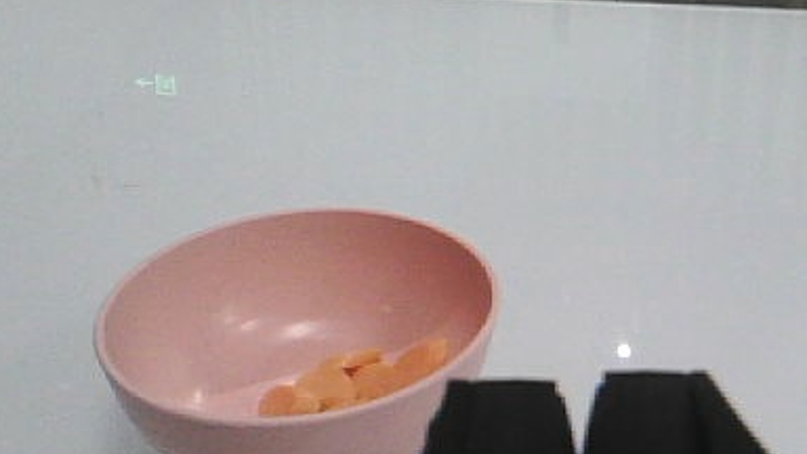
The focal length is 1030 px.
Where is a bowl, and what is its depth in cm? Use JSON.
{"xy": [251, 301], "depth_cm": 38.0}
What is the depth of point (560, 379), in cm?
41.7
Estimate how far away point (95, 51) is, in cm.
74.6
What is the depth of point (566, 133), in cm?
64.4
